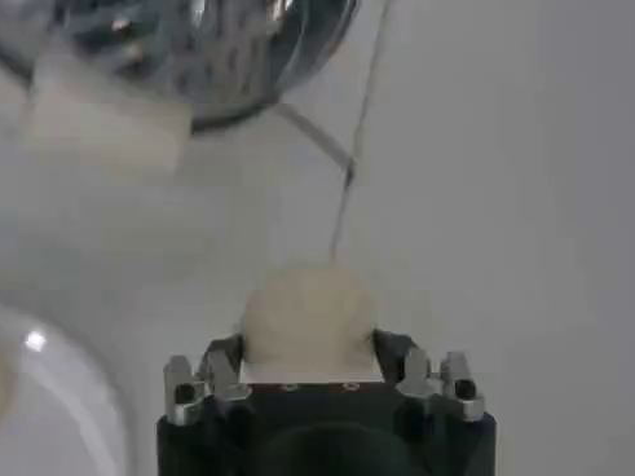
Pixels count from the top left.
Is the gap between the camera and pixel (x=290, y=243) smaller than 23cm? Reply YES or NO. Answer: NO
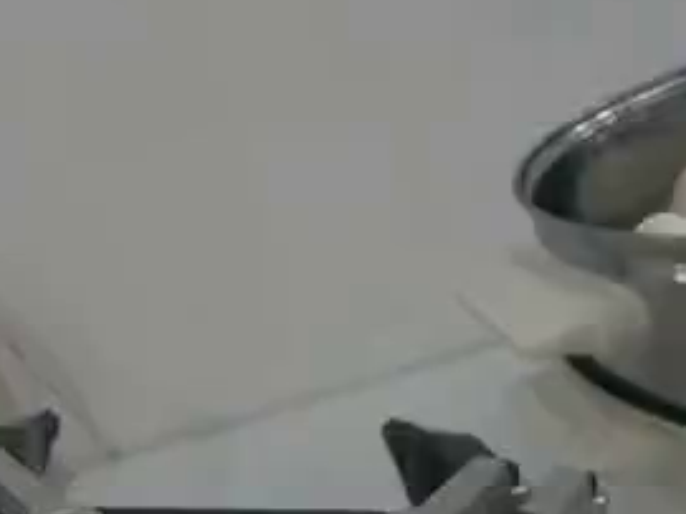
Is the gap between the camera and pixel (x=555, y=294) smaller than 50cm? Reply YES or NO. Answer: YES
